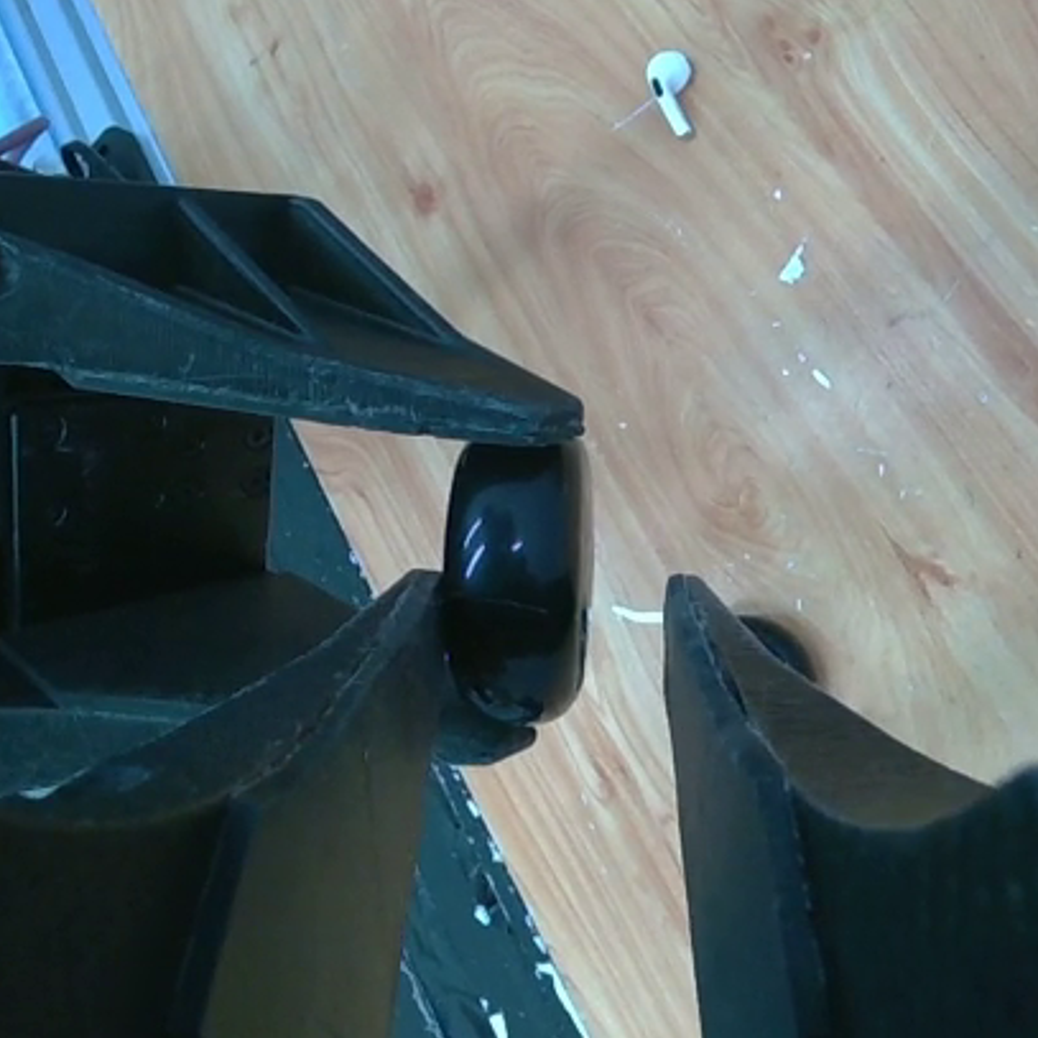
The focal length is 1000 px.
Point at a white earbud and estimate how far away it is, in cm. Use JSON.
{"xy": [669, 70], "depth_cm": 37.3}
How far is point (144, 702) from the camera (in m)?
0.151
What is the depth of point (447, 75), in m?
0.435
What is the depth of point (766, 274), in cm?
36.1
